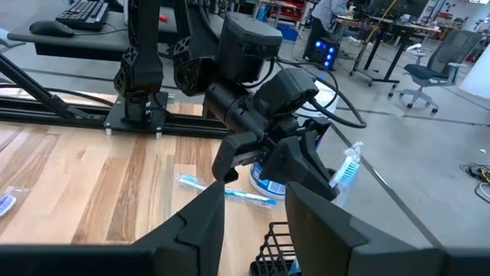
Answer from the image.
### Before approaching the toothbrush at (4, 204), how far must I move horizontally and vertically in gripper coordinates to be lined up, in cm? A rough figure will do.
33 left, 15 down

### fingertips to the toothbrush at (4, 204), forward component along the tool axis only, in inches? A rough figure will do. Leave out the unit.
9

